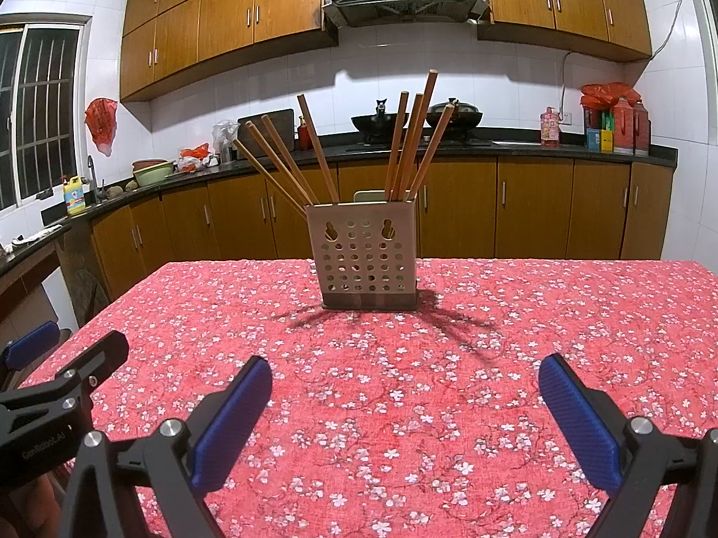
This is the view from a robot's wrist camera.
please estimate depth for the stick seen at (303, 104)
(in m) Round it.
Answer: Estimated at 0.29 m.
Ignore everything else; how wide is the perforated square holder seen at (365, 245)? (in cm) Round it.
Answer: roughly 13 cm
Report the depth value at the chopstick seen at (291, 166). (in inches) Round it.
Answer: 13 in or so.
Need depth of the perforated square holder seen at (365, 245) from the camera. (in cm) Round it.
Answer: It's roughly 39 cm from the lens.
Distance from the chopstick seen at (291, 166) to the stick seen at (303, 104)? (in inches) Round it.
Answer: About 3 in apart.
